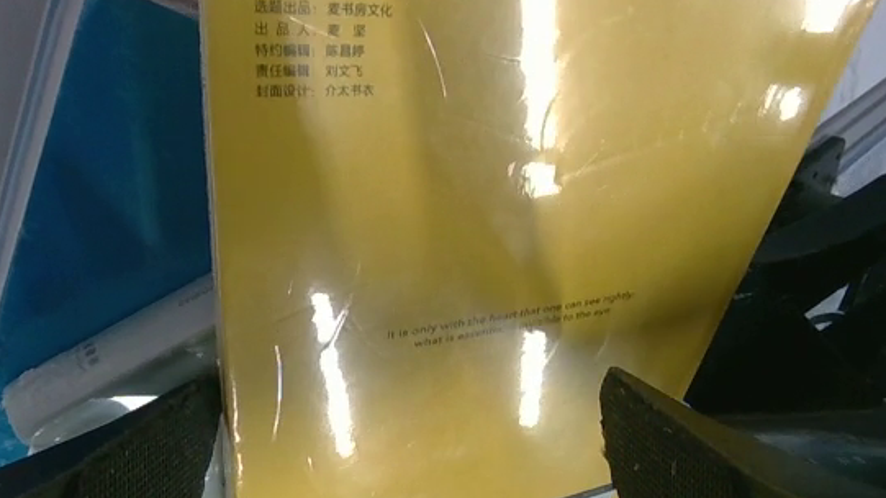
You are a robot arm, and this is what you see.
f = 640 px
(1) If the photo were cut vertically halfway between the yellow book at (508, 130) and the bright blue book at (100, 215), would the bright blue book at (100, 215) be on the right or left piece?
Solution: left
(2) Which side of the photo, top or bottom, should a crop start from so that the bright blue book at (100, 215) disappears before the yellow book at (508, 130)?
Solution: bottom
